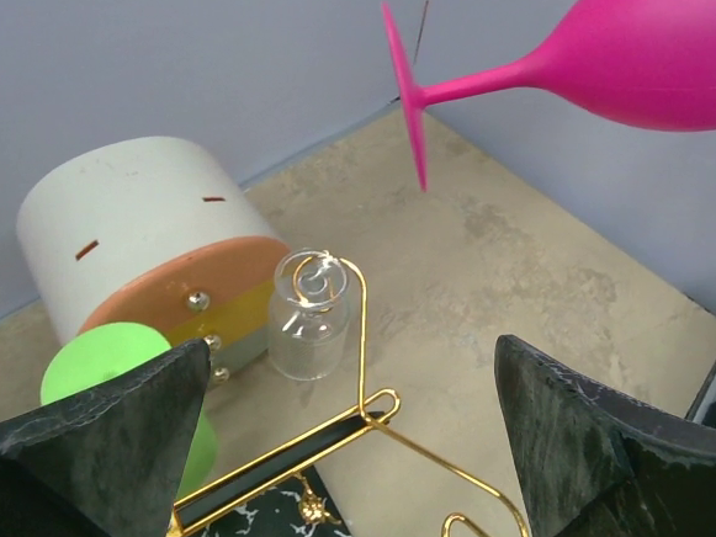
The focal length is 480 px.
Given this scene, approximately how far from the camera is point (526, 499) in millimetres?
118

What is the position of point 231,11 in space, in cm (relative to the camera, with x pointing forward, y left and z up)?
(60.3, 15.9, 32.3)

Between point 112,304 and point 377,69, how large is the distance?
0.69 m

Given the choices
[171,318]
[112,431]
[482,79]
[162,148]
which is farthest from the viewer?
[162,148]

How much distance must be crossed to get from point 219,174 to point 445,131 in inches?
22.25

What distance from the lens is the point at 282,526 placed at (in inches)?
19.68

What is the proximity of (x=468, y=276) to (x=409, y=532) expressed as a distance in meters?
0.37

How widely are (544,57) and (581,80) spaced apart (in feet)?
0.06

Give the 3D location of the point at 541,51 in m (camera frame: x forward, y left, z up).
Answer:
(0.182, -0.071, 0.084)

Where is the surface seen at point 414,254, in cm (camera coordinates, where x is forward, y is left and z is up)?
(75.2, -8.9, 2.2)

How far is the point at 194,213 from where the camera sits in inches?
16.93

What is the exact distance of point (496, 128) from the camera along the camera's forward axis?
912 mm

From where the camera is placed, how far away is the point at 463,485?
559mm

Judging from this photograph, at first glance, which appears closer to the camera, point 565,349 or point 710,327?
point 565,349

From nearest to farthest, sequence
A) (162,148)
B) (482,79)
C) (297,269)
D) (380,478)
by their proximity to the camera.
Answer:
(482,79) < (297,269) < (162,148) < (380,478)

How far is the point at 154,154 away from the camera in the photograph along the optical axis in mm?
471

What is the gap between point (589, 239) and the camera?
2.663 ft

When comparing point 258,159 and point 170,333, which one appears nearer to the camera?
point 170,333

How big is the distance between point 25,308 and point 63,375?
1.394ft

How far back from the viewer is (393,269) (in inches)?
28.79

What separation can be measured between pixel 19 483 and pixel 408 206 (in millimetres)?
764

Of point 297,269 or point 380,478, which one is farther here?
point 380,478

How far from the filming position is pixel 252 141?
0.77 meters
